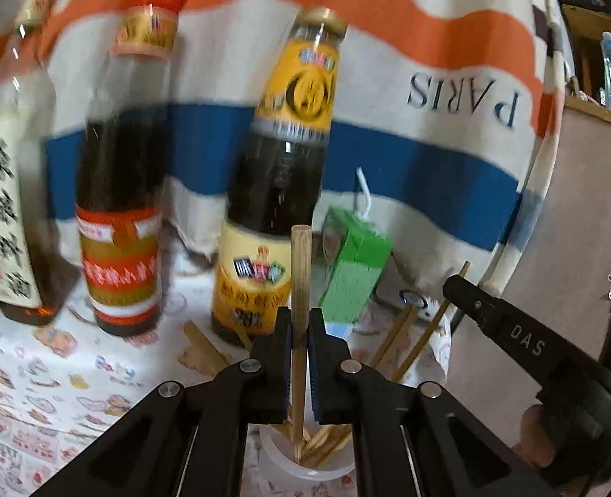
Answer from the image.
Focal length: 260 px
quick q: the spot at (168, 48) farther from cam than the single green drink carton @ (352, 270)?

No

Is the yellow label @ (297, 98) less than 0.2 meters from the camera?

Yes

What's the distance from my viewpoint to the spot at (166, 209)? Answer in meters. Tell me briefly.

0.212 meters, roughly.

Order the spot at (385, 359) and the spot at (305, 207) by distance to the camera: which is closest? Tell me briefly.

The nearer one is the spot at (305, 207).

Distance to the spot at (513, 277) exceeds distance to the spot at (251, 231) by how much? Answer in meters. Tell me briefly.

The spot at (513, 277) sits 0.087 meters further back.

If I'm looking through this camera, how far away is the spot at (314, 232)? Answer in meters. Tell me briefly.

It's 0.255 meters away.

